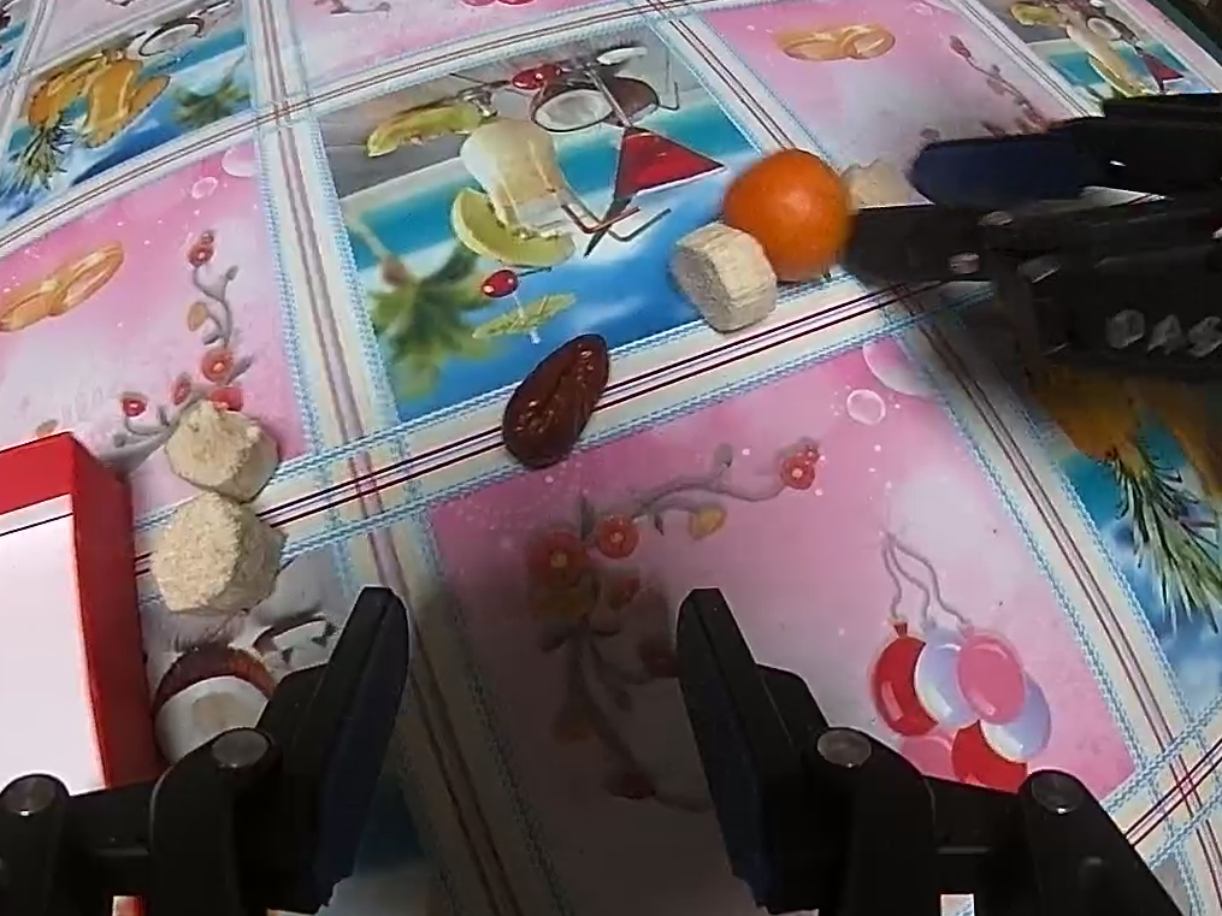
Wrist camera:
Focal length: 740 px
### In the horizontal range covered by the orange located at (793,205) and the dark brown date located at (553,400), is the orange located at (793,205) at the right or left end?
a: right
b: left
a

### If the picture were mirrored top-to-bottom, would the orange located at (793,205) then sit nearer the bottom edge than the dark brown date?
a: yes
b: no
a

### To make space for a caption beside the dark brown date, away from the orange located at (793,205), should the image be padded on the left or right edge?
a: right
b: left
b

